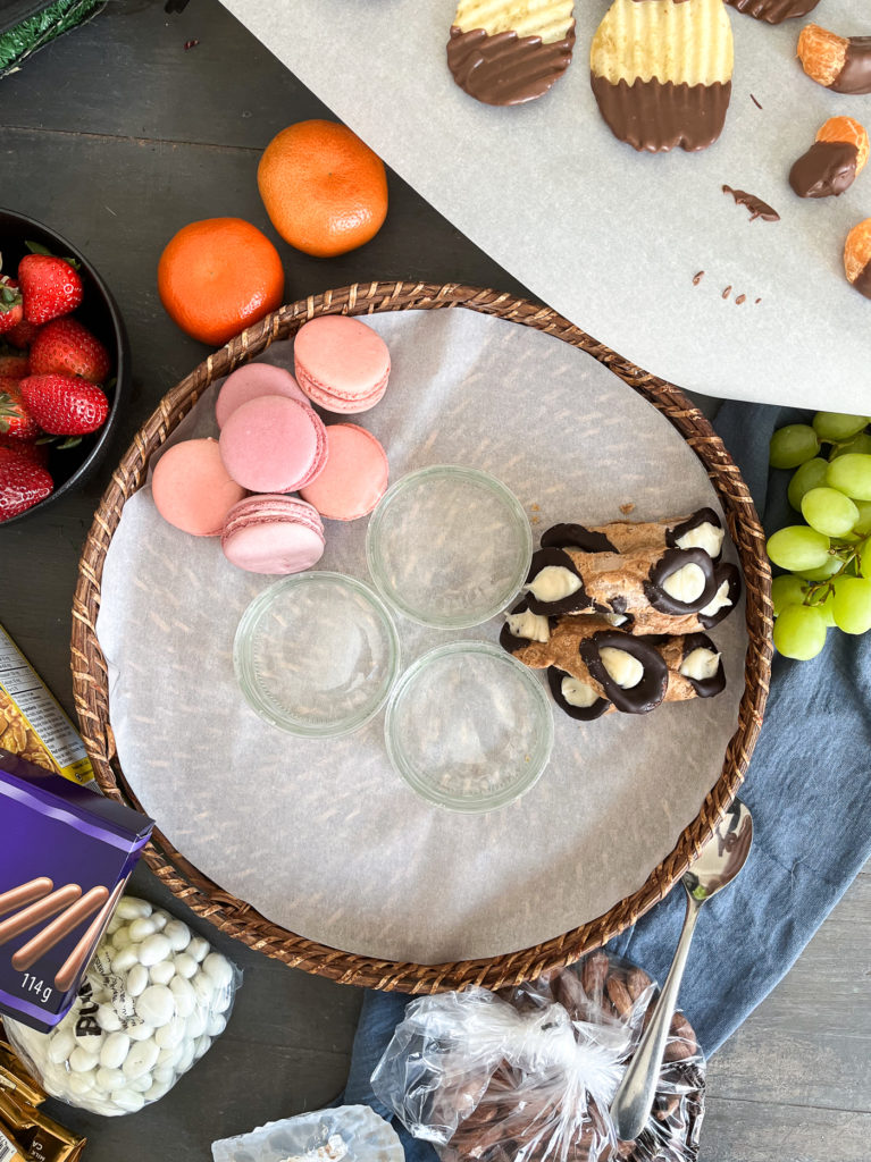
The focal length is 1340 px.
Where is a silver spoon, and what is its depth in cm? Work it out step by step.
Position in the image: (658, 1032)
Edge pixels: (620, 1136), (738, 800)
Size in pixels = √((738 - 620)² + (1136 - 800)²) = 356 px
Real size ≈ 16.1 cm
Depth = focal length · real size / size in pixels = 1340 · 16.1 / 356 = 60.6 cm
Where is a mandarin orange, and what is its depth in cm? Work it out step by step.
Position in the image: (323, 188)
Edge pixels: (283, 129), (360, 245)
Size in pixels = √((360 - 283)² + (245 - 129)²) = 139 px
Real size ≈ 6.1 cm
Depth = focal length · real size / size in pixels = 1340 · 6.1 / 139 = 58.8 cm
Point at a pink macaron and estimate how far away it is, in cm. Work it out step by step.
Position in the image: (274, 444)
Edge pixels: (220, 440), (326, 447)
Size in pixels = √((326 - 220)² + (447 - 440)²) = 106 px
Real size ≈ 4.4 cm
Depth = focal length · real size / size in pixels = 1340 · 4.4 / 106 = 55.6 cm
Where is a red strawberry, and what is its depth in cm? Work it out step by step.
Position in the image: (64, 404)
Edge pixels: (21, 390), (105, 418)
Size in pixels = √((105 - 21)² + (418 - 390)²) = 89 px
Real size ≈ 3.7 cm
Depth = focal length · real size / size in pixels = 1340 · 3.7 / 89 = 55.7 cm
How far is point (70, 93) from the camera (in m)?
0.632
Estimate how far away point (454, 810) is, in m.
0.599
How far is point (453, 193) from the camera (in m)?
0.568
